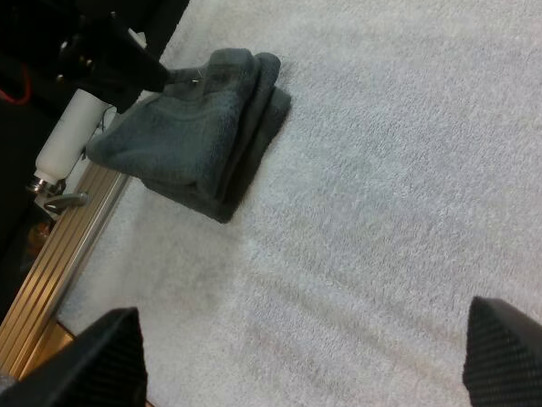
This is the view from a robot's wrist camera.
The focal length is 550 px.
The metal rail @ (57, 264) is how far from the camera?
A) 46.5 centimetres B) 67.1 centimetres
B
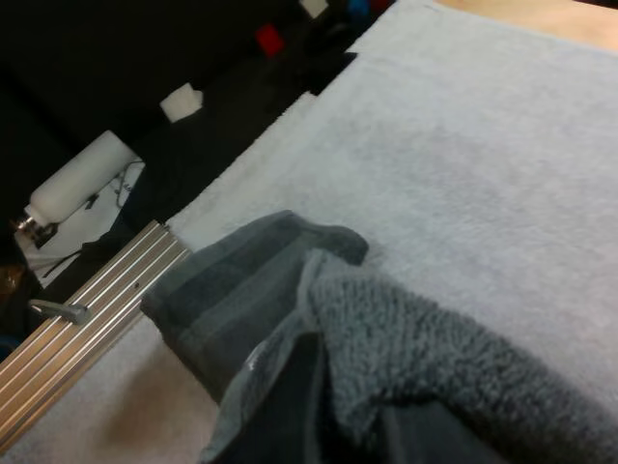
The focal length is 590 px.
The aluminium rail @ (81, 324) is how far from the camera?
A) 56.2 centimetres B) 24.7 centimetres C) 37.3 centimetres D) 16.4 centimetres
A
